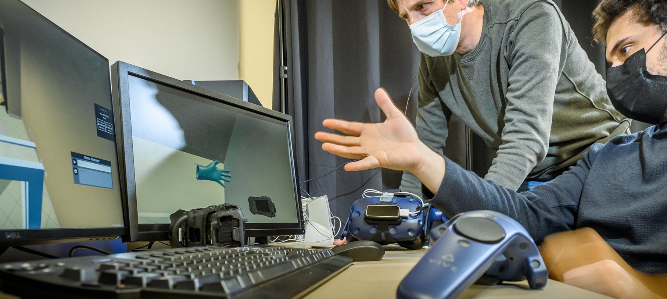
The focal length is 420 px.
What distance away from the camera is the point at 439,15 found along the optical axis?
1397 millimetres

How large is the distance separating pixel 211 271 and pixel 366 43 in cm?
184

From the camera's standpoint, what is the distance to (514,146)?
109 centimetres

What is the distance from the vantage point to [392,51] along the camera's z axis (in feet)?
7.07

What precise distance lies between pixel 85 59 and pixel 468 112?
1231mm

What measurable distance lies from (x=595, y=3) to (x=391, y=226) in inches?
76.9

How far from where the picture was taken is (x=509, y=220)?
1.50 ft

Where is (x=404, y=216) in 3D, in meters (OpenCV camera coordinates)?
(0.19, 0.18, 1.11)

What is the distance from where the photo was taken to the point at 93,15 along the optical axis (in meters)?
0.91

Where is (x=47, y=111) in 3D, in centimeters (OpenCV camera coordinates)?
(-39, -5, 61)

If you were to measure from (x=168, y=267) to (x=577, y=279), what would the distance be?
59cm

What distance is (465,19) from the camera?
1410 millimetres

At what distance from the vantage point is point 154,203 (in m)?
0.83

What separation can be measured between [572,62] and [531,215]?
2.54 feet

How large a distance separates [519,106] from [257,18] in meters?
1.42

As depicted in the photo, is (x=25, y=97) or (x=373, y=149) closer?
(x=25, y=97)

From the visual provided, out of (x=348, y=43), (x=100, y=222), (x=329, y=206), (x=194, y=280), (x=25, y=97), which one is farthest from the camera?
(x=348, y=43)

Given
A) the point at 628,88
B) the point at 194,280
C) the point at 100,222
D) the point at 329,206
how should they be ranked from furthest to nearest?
the point at 329,206 > the point at 628,88 > the point at 100,222 > the point at 194,280

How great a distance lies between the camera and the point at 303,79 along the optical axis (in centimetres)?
212

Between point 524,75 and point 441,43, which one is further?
point 441,43

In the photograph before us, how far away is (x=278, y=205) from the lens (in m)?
1.13

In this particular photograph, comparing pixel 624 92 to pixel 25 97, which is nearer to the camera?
pixel 25 97

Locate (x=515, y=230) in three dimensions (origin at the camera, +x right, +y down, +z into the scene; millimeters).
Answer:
(193, 86, 435)
